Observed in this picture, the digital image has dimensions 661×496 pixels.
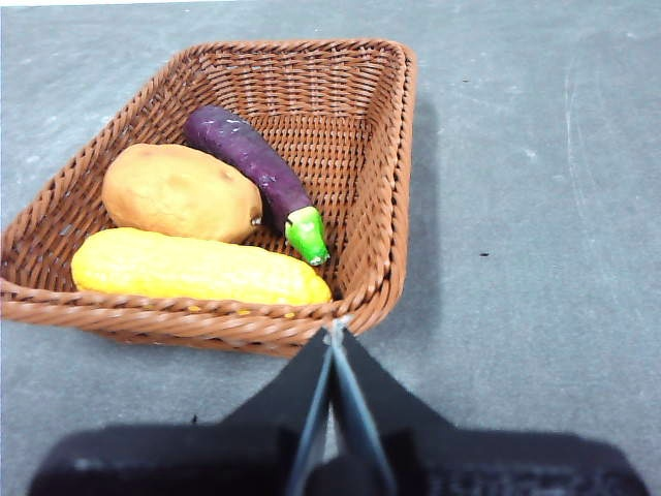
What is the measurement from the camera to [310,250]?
0.254 m

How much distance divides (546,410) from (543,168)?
194 millimetres

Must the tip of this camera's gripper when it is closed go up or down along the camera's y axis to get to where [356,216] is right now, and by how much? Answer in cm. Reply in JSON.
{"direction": "up", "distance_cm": 4.4}

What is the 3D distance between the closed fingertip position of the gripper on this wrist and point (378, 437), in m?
0.060

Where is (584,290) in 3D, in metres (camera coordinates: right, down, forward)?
(0.137, 0.025, 0.261)

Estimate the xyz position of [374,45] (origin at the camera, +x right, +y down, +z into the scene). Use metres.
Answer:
(0.028, -0.157, 0.365)

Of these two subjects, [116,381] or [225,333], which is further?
[116,381]

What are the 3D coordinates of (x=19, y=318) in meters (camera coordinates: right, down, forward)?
(-0.128, 0.029, 0.187)

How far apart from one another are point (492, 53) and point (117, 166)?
0.401m

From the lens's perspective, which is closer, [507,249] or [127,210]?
[127,210]

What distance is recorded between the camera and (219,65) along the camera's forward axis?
0.384 metres

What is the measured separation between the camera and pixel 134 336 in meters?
0.231

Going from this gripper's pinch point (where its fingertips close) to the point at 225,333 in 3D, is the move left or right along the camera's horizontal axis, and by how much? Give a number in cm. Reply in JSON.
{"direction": "left", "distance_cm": 4.3}

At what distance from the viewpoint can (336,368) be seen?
110 mm

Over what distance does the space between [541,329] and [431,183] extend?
136 mm

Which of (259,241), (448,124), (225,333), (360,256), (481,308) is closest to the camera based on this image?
(225,333)

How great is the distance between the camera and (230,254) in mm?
224

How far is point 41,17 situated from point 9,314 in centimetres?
67.4

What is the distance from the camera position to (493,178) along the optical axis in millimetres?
339

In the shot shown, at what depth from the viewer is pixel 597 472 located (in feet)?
0.173

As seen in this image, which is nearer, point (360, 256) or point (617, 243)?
point (360, 256)

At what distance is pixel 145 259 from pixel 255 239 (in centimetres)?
7.8

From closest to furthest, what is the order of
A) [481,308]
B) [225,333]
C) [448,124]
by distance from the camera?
[225,333] → [481,308] → [448,124]

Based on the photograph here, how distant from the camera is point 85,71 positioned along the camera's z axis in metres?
0.515

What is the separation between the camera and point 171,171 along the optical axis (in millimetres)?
243

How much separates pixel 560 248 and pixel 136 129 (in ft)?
0.923

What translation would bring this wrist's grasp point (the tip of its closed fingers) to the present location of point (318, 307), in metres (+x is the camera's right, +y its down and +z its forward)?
(-0.008, -0.002, 0.045)
